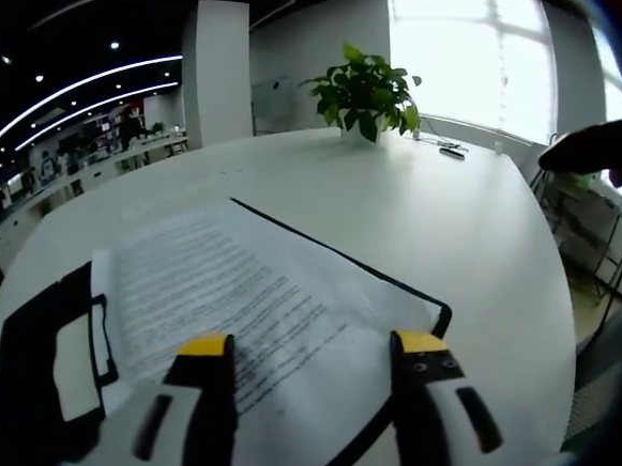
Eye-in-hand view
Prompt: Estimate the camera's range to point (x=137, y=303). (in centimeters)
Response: 13.3 cm

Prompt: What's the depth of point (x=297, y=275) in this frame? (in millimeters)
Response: 166 mm

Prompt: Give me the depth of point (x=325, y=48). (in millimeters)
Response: 2141 mm

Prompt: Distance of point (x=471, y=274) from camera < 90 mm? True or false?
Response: false

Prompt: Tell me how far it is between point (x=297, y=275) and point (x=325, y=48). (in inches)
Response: 121.7 in

